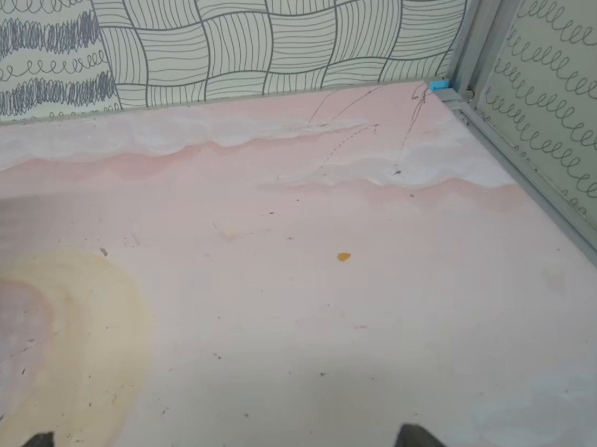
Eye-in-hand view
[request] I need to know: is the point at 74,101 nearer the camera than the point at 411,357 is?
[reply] No.
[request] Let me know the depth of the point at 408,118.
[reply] 377 mm.
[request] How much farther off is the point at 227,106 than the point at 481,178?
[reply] 64 mm.
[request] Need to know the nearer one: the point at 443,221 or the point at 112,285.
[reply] The point at 112,285.
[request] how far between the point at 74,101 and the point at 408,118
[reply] 359 mm.
